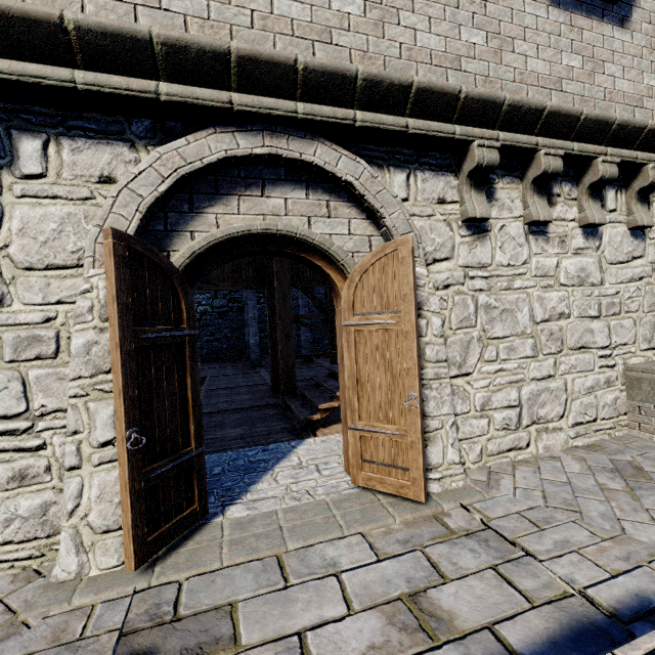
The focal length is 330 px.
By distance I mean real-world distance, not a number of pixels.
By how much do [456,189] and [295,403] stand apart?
15.7 ft

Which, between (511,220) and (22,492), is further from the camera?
(511,220)

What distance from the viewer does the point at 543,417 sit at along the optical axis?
4.46 metres

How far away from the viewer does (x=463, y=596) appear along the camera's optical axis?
230 cm

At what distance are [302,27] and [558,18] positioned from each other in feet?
11.0

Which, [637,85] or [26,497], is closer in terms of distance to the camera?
[26,497]

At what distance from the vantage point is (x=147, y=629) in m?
2.18

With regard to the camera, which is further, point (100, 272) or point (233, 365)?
point (233, 365)

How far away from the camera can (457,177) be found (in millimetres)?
4047

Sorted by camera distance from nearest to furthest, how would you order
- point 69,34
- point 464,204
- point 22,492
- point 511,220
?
1. point 69,34
2. point 22,492
3. point 464,204
4. point 511,220

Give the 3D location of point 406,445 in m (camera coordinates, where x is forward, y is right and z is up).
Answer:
(3.34, 0.81, -1.21)

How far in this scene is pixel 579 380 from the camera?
15.3 feet

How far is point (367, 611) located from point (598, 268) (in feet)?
17.2

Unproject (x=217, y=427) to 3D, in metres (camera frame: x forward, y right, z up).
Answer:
(6.52, -2.19, -1.99)

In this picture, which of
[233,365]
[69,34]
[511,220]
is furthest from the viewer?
[233,365]

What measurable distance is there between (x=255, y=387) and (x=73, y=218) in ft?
26.8

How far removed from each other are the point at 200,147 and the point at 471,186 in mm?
3088

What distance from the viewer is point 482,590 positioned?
7.68ft

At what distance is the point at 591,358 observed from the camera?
15.5ft

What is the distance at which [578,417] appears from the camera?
4.65m

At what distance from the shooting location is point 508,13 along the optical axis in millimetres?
3801

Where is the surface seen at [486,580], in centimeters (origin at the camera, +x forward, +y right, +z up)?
(241, 117, -187)

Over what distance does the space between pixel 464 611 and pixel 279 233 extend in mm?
3418
